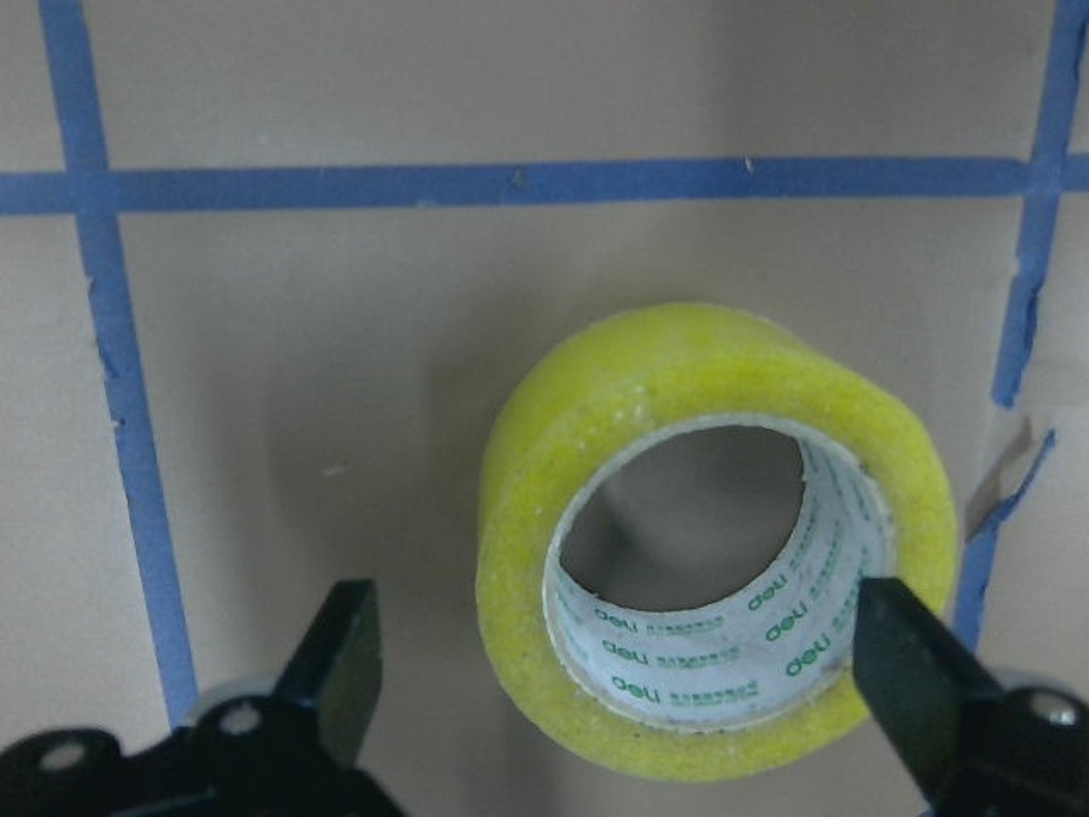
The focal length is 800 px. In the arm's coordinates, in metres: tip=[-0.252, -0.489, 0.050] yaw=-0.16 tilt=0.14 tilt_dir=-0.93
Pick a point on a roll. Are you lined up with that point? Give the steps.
Roll: pixel (727, 688)
Spot straight below the gripper: (581, 476)
Error right in the image ~ 0.034 m
Error up in the image ~ -0.048 m
Image right, in the arm's axes = (cos(yaw), sin(yaw)) = (cos(-0.16), sin(-0.16)) = (0.987, -0.159)
Image up, in the arm's axes = (-sin(yaw), cos(yaw)) = (0.159, 0.987)
Move = error right * image right + error up * image up = 0.034 * (0.987, -0.159) + (-0.048) * (0.159, 0.987) = (0.026, -0.053) m
Target = tip + move = (-0.252, -0.489) + (0.026, -0.053) = (-0.226, -0.542) m
Length of the move = sqrt(0.026**2 + (-0.053)**2) = 0.059 m
Lined up (within 0.02 m)? 0.059 >= 0.02, so no
